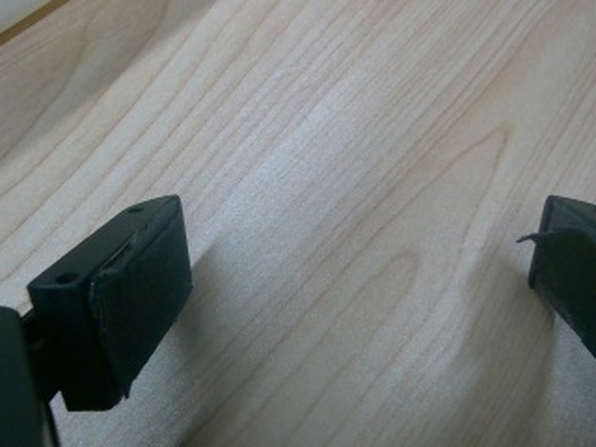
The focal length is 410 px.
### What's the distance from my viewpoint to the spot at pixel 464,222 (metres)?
Somewhere near 0.103 m.

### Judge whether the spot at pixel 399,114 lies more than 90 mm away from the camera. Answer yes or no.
Yes

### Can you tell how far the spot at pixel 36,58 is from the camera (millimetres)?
The depth is 136 mm.

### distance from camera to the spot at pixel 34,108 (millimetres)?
About 127 mm.

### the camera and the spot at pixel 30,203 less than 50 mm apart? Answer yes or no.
No

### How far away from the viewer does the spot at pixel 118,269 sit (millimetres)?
67 mm or so.

